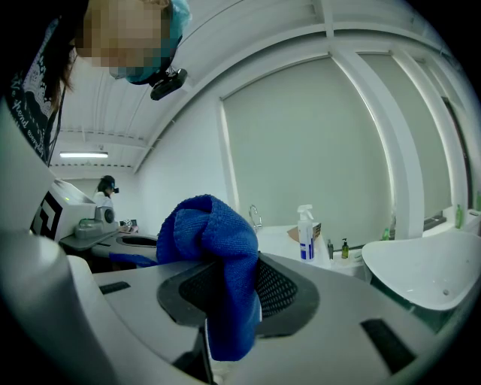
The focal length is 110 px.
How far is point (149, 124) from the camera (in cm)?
179.0
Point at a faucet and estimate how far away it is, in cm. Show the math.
Location: (252, 209)
Edge pixels: (251, 205), (259, 227)
Size in the image = sqrt((259 - 251)**2 + (227 - 205)**2) = 23 px
Real size ~ 20.8 cm
Depth = focal length * real size / size in the image = 110 * 20.8 / 23 = 99.5 cm
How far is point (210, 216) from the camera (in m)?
0.083
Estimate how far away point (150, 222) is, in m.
2.567
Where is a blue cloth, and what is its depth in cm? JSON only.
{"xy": [203, 228], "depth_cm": 8.0}
